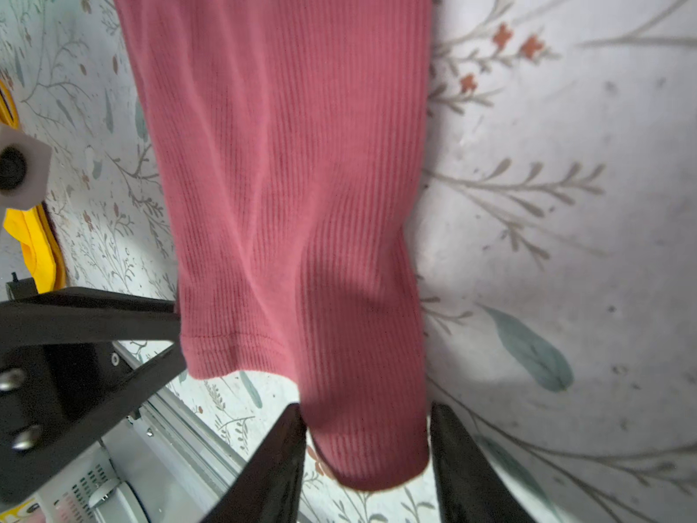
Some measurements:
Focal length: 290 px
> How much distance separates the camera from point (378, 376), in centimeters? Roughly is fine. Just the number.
9
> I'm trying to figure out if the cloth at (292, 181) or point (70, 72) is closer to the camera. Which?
cloth at (292, 181)
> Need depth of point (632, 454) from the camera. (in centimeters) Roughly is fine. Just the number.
7
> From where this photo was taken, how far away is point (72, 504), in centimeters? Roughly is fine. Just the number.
63
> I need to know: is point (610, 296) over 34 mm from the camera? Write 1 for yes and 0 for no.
1
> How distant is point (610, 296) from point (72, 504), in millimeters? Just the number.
934
